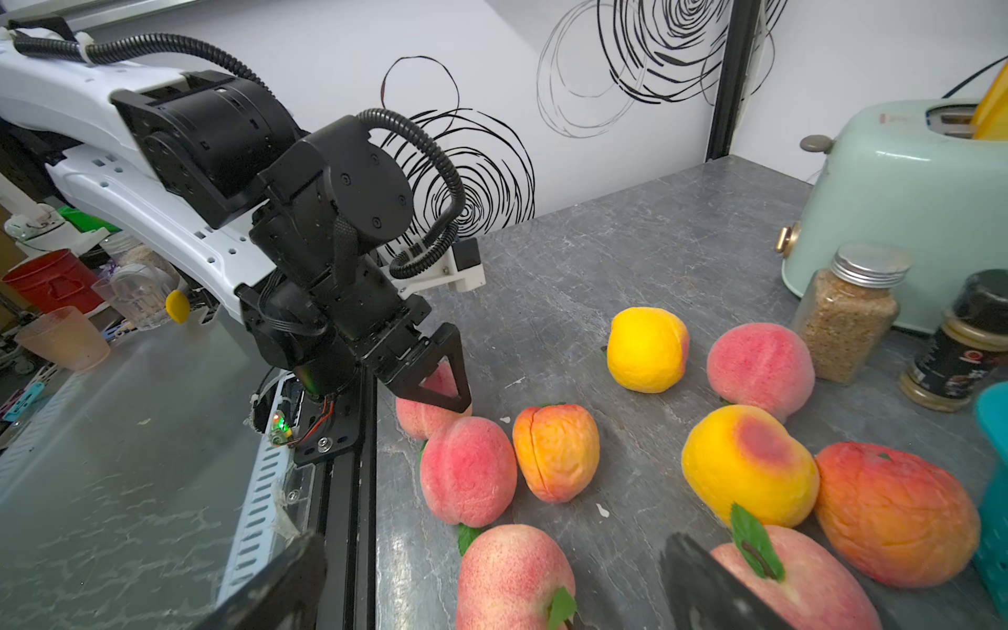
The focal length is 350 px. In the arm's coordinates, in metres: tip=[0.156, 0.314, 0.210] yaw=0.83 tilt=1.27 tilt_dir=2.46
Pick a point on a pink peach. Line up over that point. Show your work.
Pink peach: pixel (467, 464)
Where the gripper would land: (546, 609)
Error right in the picture ≈ -0.050 m
Error up in the picture ≈ 0.079 m
Picture right, in the arm's axes = (cos(yaw), sin(yaw)) = (cos(0.83), sin(0.83)) = (0.675, 0.738)
Picture up, in the arm's axes = (-sin(yaw), cos(yaw)) = (-0.738, 0.675)
Move = error right × picture right + error up × picture up = -0.050 × (0.675, 0.738) + 0.079 × (-0.738, 0.675) = (-0.092, 0.016) m
Goal = tip + move = (0.156, 0.314) + (-0.092, 0.016) = (0.064, 0.330) m
Distance to move = √((-0.092)² + 0.016²) = 0.093 m
Already lined up (within 0.02 m)? 0.093 ≥ 0.02, so no
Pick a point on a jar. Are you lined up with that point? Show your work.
Jar: pixel (848, 309)
Where the gripper would land: (546, 609)
Error right in the picture ≈ 0.256 m
Error up in the picture ≈ 0.170 m
Picture right, in the arm's axes = (cos(yaw), sin(yaw)) = (cos(0.83), sin(0.83)) = (0.675, 0.738)
Picture up, in the arm's axes = (-sin(yaw), cos(yaw)) = (-0.738, 0.675)
Move = error right × picture right + error up × picture up = 0.256 × (0.675, 0.738) + 0.170 × (-0.738, 0.675) = (0.047, 0.304) m
Goal = tip + move = (0.156, 0.314) + (0.047, 0.304) = (0.203, 0.618) m
Distance to move = √(0.047² + 0.304²) = 0.308 m
Lined up (within 0.02 m)? 0.308 ≥ 0.02, so no
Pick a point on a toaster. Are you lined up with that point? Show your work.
Toaster: pixel (869, 204)
Where the gripper would land: (546, 609)
Error right in the picture ≈ 0.306 m
Error up in the picture ≈ 0.248 m
Picture right, in the arm's axes = (cos(yaw), sin(yaw)) = (cos(0.83), sin(0.83)) = (0.675, 0.738)
Picture up, in the arm's axes = (-sin(yaw), cos(yaw)) = (-0.738, 0.675)
Move = error right × picture right + error up × picture up = 0.306 × (0.675, 0.738) + 0.248 × (-0.738, 0.675) = (0.024, 0.393) m
Goal = tip + move = (0.156, 0.314) + (0.024, 0.393) = (0.180, 0.707) m
Distance to move = √(0.024² + 0.393²) = 0.394 m
Lined up (within 0.02 m)? 0.394 ≥ 0.02, so no
